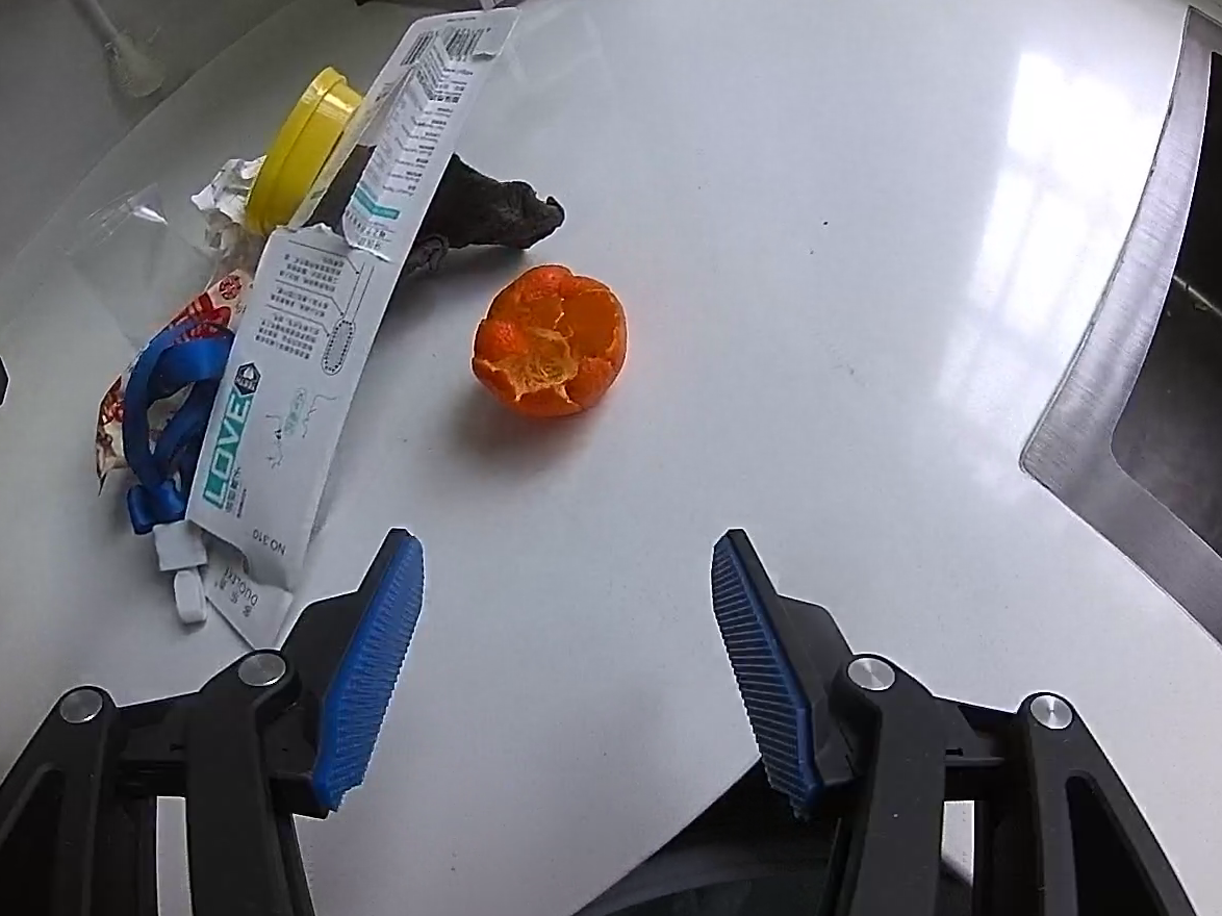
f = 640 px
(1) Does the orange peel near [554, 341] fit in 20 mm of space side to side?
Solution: no
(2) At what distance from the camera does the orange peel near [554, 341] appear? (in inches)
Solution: 7.1 in
